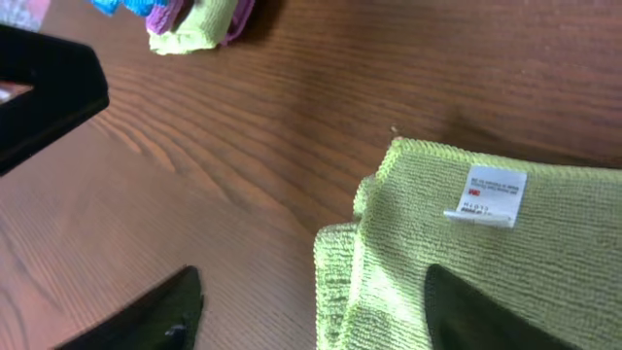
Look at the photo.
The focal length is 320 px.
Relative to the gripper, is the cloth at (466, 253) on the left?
no
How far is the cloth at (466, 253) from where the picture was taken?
4.5 in.
